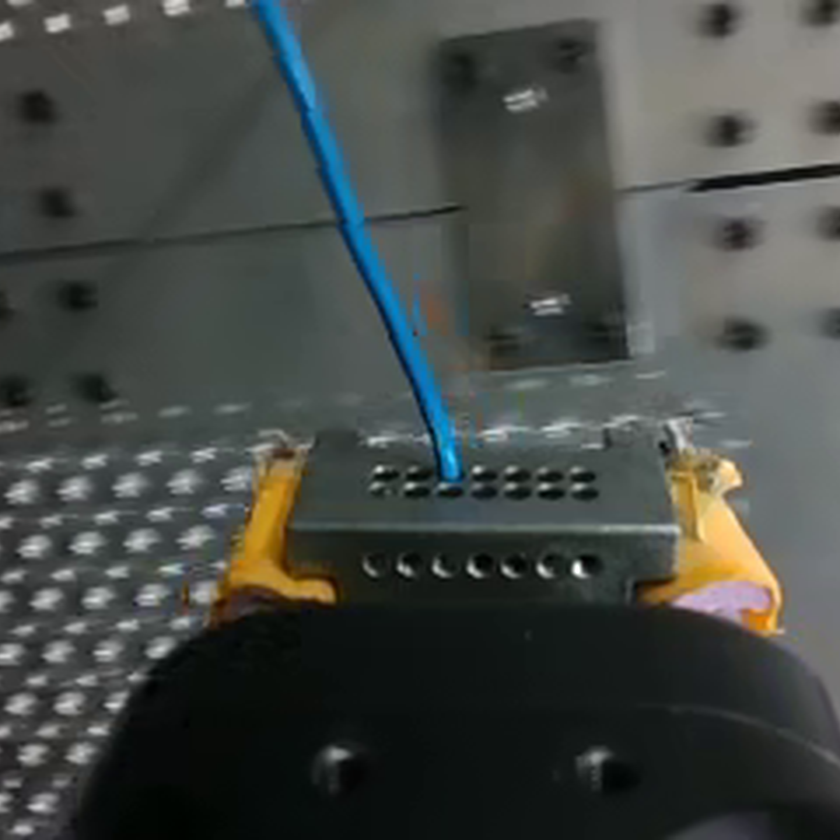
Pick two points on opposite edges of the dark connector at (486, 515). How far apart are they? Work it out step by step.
True size ≈ 4.4 cm
Opposite edges: (288, 520), (672, 512)
Size in the image = √((672 - 288)² + (520 - 512)²) = 384 px
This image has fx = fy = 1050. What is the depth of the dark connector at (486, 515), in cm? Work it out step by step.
Depth = focal length · true size / size in the image = 1050 · 4.4 / 384 = 12.0 cm
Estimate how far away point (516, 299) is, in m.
0.330
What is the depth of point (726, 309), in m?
0.325
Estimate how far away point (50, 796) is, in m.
0.401
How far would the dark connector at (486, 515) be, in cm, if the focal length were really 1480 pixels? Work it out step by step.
Depth = focal length · true size / size in the image = 1480 · 4.4 / 384 = 17.0 cm
